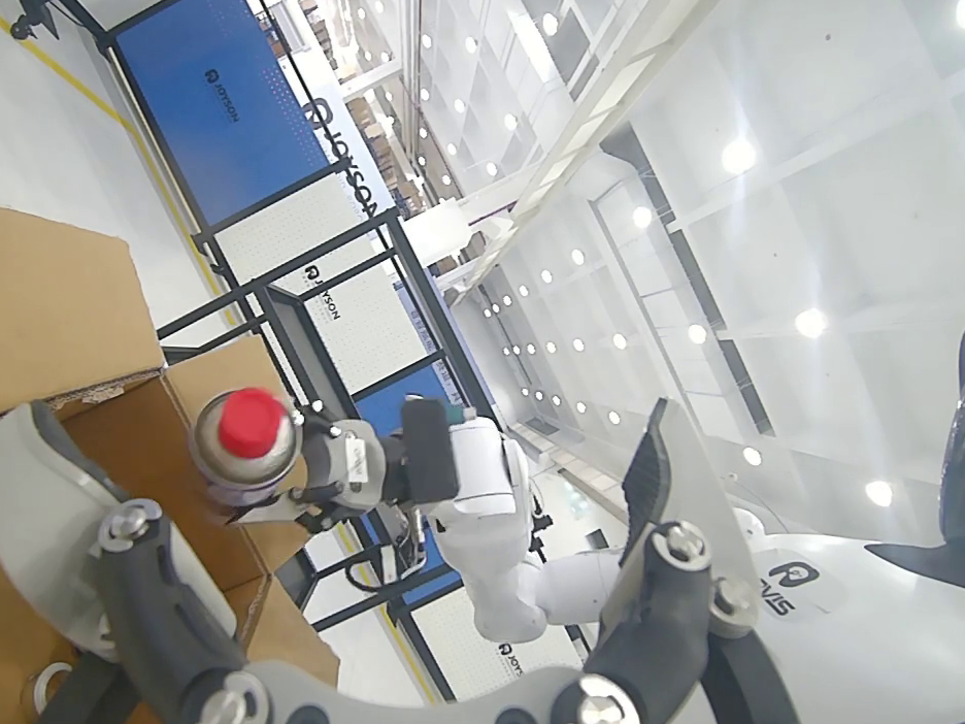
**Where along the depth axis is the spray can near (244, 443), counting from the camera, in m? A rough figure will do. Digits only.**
0.27

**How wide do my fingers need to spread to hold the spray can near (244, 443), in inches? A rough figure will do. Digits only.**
2

